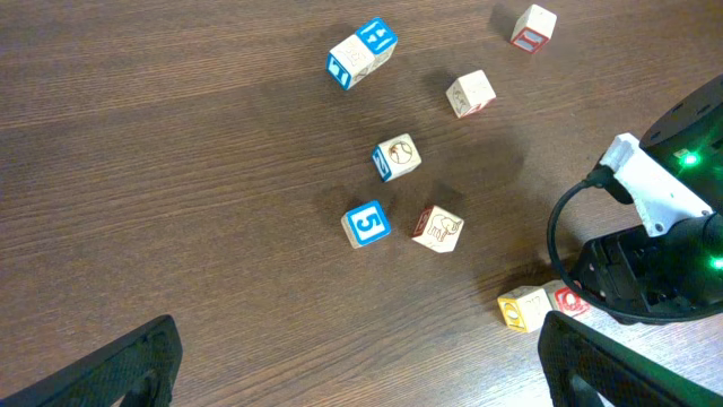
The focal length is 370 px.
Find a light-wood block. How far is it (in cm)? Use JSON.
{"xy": [525, 306], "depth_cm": 31.5}
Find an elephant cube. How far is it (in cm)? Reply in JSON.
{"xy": [437, 230], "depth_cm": 31.5}
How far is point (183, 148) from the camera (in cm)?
31.8
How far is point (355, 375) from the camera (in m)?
0.308
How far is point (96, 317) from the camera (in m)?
0.280
